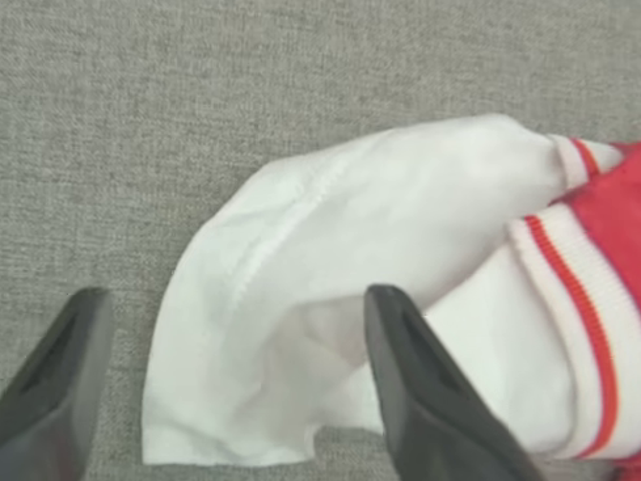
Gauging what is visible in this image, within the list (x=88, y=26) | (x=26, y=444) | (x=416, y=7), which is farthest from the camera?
(x=416, y=7)

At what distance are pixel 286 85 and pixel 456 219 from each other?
58 millimetres

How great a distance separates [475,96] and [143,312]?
111mm

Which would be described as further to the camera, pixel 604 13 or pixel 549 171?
pixel 604 13

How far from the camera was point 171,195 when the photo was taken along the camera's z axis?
15.8cm

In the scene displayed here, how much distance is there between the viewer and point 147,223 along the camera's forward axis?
0.155 m

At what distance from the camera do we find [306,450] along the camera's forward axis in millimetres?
150

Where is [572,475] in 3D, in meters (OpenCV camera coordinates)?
(0.066, 0.062, 0.179)

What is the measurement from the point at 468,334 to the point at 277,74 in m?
0.086

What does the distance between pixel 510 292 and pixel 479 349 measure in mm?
13

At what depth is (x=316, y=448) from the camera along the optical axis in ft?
0.522

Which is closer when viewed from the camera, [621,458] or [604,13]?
[621,458]

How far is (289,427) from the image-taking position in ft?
0.484

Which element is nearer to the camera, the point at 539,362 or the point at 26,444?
the point at 26,444

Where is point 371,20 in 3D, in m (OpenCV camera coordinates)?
(0.014, -0.062, 0.185)

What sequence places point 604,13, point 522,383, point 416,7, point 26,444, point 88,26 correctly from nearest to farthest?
1. point 26,444
2. point 522,383
3. point 88,26
4. point 416,7
5. point 604,13

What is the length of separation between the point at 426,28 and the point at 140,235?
0.331 feet

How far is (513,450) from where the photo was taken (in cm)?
7.8

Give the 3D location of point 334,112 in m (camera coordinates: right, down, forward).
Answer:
(0.003, -0.035, 0.176)

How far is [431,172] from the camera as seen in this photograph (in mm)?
157

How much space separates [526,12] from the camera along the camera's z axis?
20.2cm

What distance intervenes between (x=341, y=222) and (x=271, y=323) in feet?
0.093

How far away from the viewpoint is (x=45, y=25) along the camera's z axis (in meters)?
0.156
